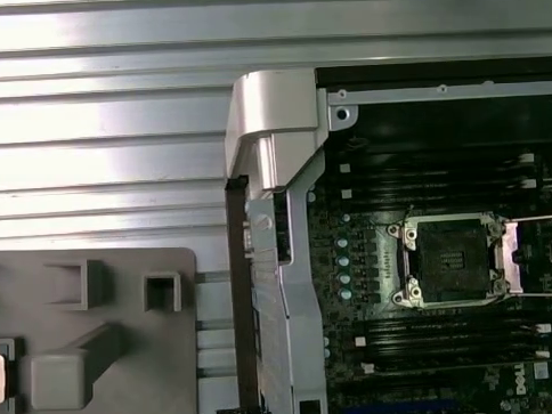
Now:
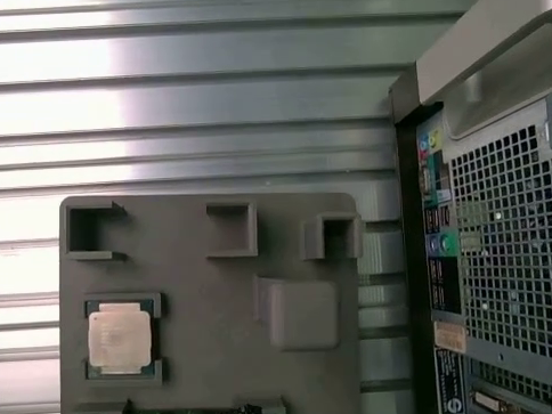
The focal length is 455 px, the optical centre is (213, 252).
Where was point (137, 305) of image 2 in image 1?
out of view
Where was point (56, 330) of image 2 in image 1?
out of view
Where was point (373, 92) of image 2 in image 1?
[214, 156]
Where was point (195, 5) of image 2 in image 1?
[55, 78]
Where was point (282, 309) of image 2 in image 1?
[34, 377]
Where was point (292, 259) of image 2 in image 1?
[136, 307]
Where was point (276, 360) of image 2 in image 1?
[121, 397]
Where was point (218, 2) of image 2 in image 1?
[75, 76]
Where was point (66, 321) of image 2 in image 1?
out of view
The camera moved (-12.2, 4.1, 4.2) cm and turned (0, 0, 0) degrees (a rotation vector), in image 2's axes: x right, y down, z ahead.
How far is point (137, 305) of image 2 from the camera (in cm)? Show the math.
In image 1: out of view, so can't triangulate
Estimated depth ≈ 31.6 cm
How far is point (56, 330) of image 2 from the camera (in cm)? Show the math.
In image 1: out of view, so can't triangulate
Estimated depth ≈ 33.4 cm
